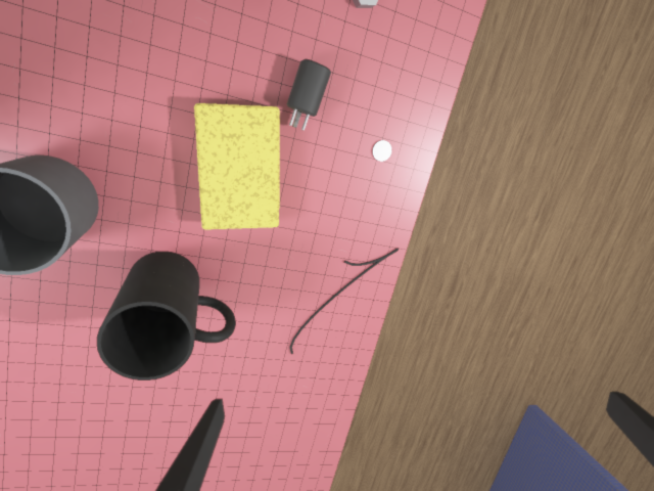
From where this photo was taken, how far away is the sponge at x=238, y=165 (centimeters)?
approx. 36.4cm
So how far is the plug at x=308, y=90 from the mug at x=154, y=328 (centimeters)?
approx. 26.9cm
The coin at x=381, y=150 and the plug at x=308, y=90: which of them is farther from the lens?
the coin
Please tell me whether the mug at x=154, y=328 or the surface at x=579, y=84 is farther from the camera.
the surface at x=579, y=84
